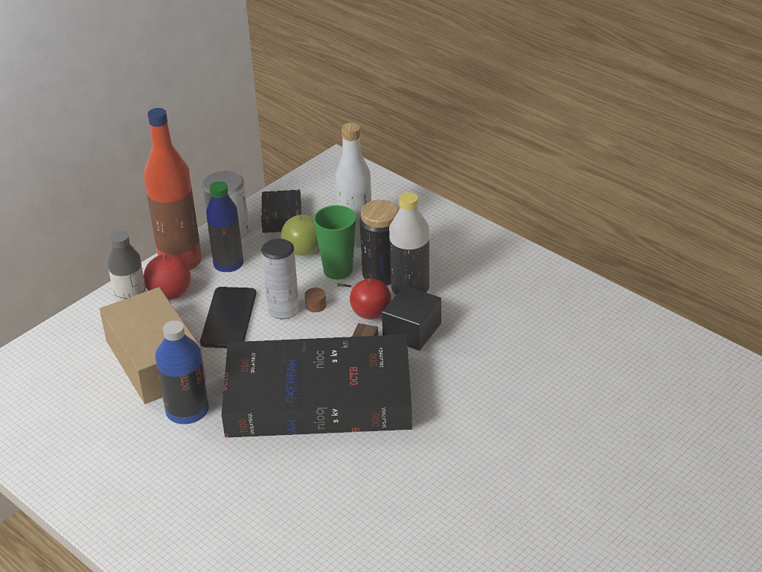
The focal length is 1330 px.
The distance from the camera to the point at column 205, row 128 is 2.67 meters.
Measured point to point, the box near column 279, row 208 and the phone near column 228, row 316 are 0.28 meters apart.
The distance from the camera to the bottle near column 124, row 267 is 2.16 meters.
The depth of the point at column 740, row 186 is 3.54 meters.
